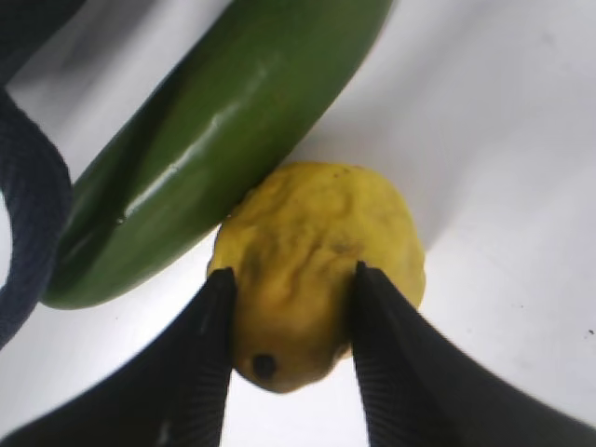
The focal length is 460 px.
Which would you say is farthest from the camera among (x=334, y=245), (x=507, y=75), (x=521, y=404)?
(x=507, y=75)

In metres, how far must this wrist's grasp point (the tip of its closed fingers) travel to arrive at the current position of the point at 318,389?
0.098

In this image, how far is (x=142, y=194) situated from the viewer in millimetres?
141

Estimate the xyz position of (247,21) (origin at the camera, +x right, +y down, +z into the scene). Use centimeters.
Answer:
(-1.5, -5.3, 13.1)

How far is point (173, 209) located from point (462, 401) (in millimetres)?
103

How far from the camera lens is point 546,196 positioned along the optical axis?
6.88 inches

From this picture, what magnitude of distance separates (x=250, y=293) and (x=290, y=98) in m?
0.058

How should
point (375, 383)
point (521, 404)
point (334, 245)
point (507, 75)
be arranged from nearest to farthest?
point (521, 404)
point (375, 383)
point (334, 245)
point (507, 75)

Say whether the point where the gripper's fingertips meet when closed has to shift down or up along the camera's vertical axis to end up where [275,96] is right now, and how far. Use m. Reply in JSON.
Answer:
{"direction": "up", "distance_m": 0.057}

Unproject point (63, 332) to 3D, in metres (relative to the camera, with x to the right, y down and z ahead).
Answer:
(-0.107, 0.057, 0.208)

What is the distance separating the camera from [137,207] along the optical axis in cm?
14.2

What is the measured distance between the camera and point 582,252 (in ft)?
0.583

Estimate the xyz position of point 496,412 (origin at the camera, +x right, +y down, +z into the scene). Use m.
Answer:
(0.026, 0.028, 0.062)

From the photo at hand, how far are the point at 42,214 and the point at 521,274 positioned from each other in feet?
0.549

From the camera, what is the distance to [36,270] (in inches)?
4.69

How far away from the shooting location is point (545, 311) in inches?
7.23

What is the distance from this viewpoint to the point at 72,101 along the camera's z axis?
7.29 inches

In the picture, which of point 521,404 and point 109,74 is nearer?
point 521,404

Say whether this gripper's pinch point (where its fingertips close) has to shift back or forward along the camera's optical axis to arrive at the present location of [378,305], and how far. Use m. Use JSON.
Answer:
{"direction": "back", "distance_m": 0.025}

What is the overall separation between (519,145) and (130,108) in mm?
151

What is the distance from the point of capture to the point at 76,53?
0.181 metres

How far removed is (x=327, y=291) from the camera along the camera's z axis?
0.115 m

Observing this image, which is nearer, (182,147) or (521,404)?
(521,404)

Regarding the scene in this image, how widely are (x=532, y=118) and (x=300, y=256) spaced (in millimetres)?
109

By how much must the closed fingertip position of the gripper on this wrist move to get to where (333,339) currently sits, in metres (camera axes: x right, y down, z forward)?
(0.009, 0.007, -0.009)

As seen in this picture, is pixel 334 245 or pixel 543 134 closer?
pixel 334 245

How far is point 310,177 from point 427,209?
0.202ft
